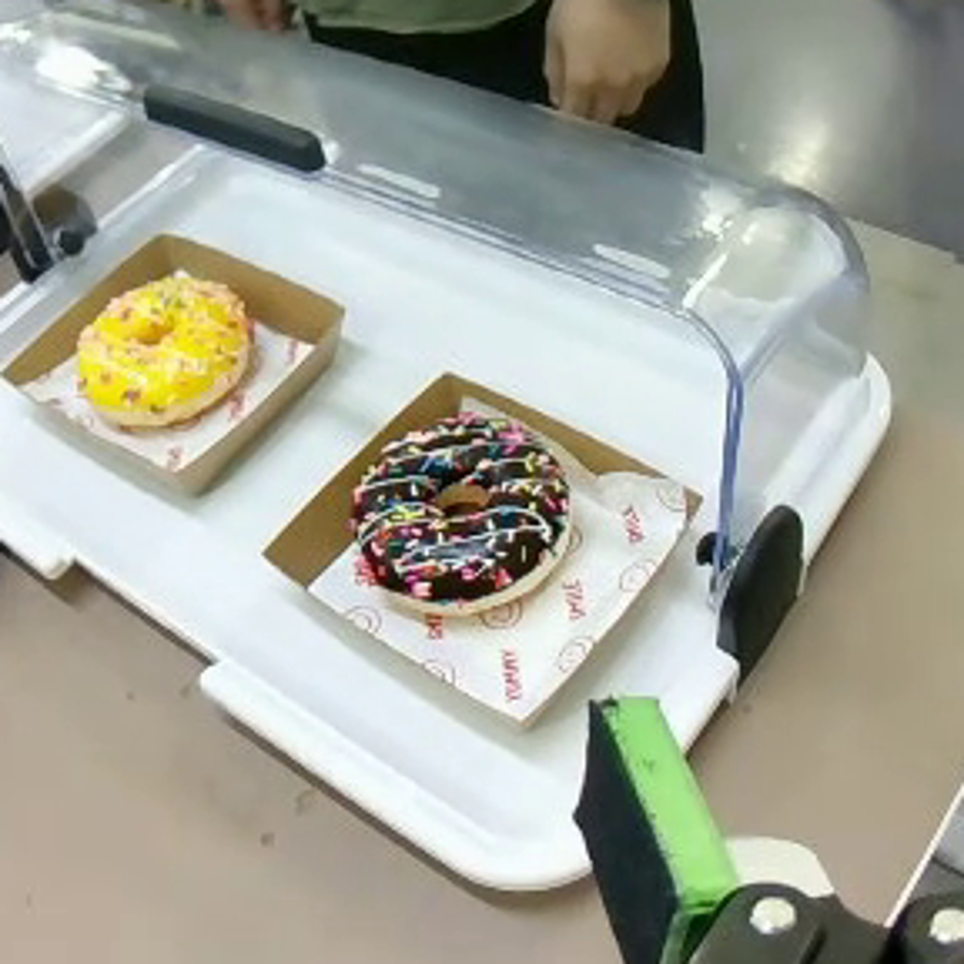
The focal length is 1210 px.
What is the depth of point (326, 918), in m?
0.428
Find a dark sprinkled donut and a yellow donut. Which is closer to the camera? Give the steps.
Dark sprinkled donut: at (456, 517), depth ~ 50.2 cm
Yellow donut: at (169, 349), depth ~ 61.1 cm
Depths: 50.2 < 61.1
Closer to the camera: dark sprinkled donut
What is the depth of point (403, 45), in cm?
90.7
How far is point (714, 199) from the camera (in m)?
0.409
